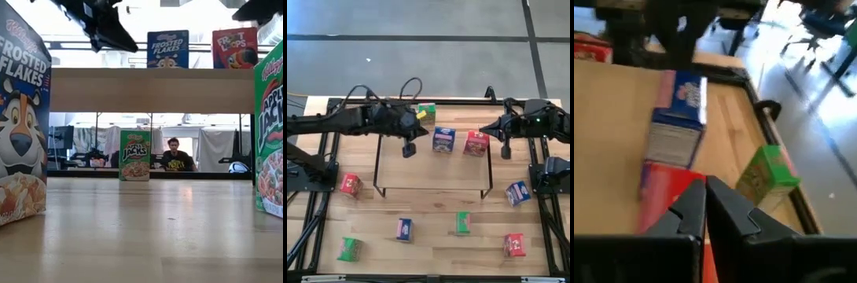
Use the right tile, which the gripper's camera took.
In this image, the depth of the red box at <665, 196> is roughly 13.8 cm.
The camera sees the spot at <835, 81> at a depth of 344.1 cm.
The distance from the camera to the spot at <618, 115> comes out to 34.3 cm.
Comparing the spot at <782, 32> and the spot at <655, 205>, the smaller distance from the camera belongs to the spot at <655, 205>.
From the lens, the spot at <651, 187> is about 14.3 cm away.
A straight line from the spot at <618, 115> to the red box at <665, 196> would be 24.1 cm long.
